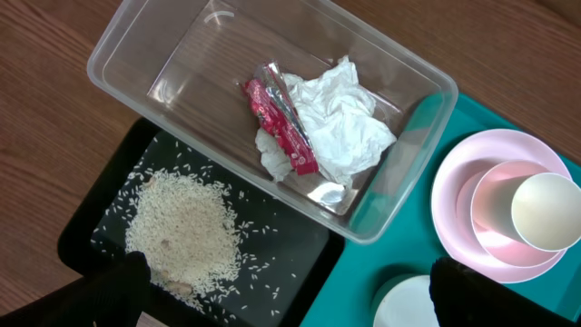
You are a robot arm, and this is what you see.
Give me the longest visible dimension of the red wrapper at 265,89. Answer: 12.6 cm
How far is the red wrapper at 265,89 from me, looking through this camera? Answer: 32.2 cm
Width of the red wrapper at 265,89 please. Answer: 3.9 cm
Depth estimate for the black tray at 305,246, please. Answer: 36.4 cm
